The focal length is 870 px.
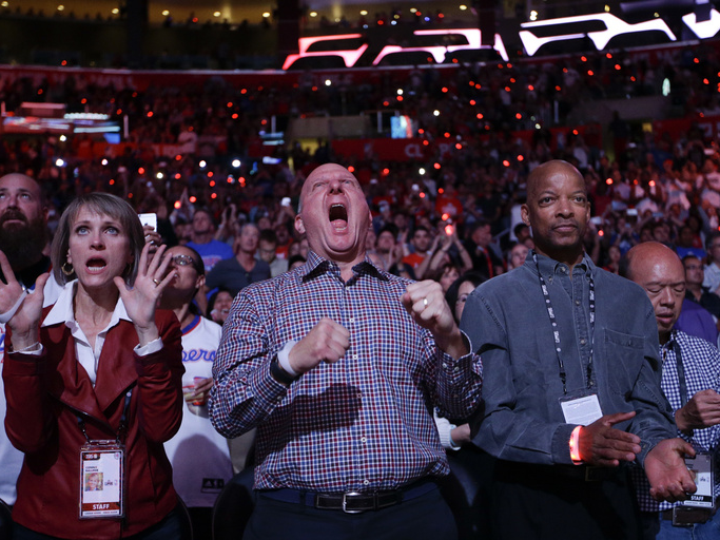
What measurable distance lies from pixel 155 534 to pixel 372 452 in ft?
2.29

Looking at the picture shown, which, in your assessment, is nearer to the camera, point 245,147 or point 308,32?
point 245,147

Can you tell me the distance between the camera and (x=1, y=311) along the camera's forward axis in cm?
235

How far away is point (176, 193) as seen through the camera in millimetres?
13056

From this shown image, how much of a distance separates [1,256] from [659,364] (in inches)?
80.0

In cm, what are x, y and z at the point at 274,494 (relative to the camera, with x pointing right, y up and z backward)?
(-24, -63, -244)

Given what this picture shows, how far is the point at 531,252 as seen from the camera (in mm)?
2893

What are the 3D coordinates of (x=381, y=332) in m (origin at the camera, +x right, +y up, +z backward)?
(0.06, -0.18, -2.51)

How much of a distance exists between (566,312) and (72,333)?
151 cm

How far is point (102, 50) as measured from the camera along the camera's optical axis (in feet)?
90.1

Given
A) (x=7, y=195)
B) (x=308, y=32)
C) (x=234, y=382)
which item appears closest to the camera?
(x=234, y=382)

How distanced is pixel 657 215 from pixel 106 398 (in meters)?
9.02

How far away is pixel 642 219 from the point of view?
390 inches

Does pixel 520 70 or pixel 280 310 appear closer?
pixel 280 310

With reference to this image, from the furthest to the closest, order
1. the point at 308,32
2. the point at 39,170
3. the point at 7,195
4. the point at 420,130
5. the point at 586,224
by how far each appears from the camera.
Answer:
the point at 308,32 → the point at 420,130 → the point at 39,170 → the point at 7,195 → the point at 586,224

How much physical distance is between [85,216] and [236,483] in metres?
1.10

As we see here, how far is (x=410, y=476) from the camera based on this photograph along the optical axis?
7.86ft

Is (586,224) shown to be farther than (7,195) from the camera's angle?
No

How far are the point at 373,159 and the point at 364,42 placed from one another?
822 centimetres

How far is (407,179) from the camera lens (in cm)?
1587

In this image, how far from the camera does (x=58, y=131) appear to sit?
64.1 feet

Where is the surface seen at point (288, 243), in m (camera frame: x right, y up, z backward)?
(-0.78, 0.29, -9.37)

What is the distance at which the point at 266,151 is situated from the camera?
18978mm
